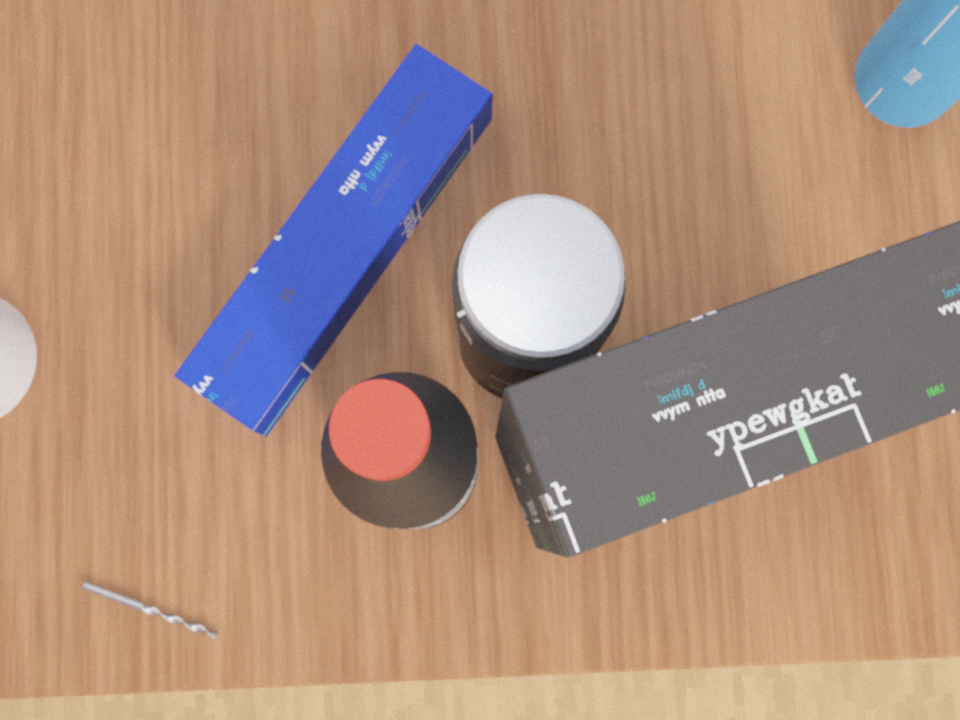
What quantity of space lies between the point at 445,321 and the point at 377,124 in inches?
4.07

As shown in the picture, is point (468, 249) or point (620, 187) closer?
point (468, 249)

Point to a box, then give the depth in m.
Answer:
(338, 241), 0.558 m

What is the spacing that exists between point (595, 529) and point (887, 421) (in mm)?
101

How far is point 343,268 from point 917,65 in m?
0.284

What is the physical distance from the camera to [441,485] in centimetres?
42.1

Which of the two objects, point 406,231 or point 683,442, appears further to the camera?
point 406,231

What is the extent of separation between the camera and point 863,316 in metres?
0.380

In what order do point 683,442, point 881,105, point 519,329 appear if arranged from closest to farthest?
point 683,442
point 519,329
point 881,105

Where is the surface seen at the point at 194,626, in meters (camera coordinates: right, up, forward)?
(-0.139, -0.130, 0.566)

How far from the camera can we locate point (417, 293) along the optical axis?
1.947 ft

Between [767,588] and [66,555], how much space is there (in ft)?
1.134

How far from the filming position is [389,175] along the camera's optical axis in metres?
0.563

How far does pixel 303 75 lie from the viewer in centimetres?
61.0

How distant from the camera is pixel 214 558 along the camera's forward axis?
0.574m

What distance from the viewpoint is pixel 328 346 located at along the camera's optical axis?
583 millimetres

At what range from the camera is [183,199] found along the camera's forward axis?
60.0 cm

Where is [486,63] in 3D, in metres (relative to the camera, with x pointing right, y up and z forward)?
(0.003, 0.156, 0.611)
